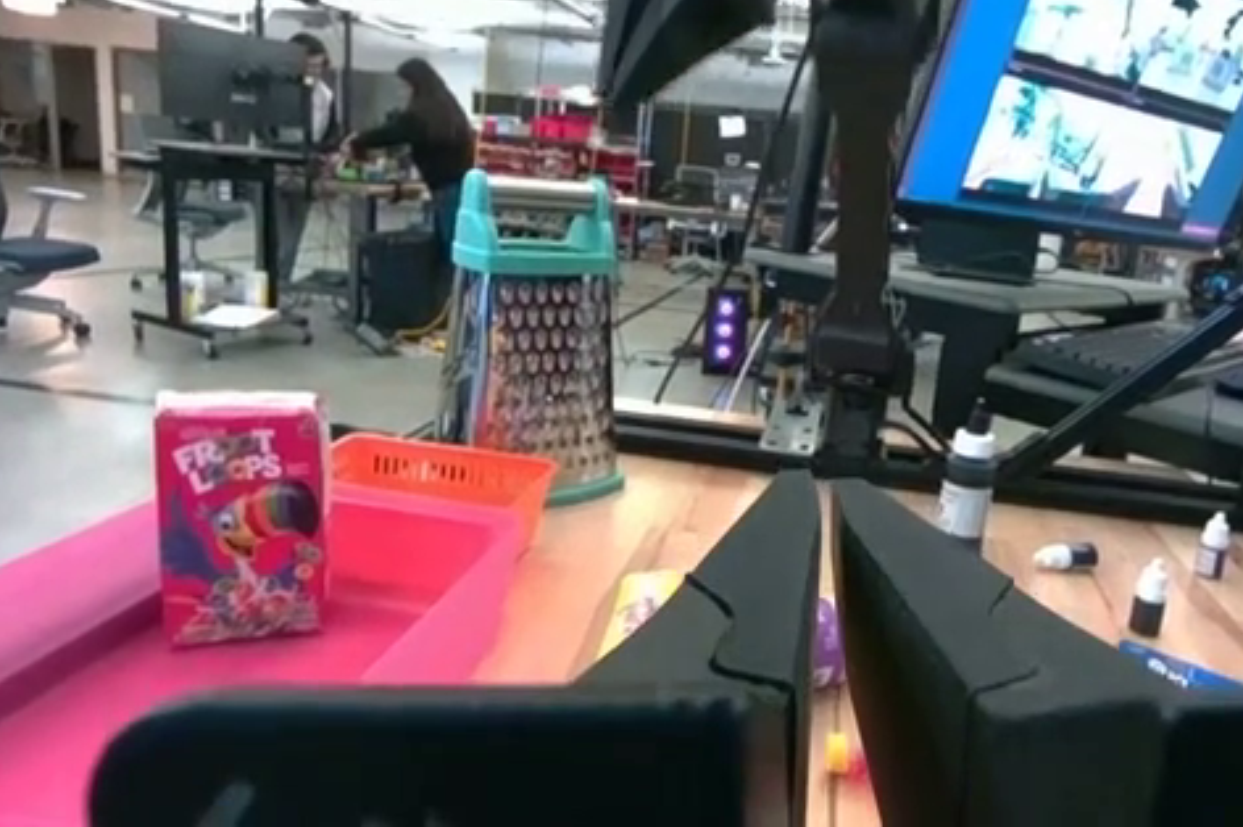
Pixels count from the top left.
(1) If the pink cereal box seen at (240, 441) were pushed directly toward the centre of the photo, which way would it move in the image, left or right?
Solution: right
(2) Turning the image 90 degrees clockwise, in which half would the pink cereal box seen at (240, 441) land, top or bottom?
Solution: top
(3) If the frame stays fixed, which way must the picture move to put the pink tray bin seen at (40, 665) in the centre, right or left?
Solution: right
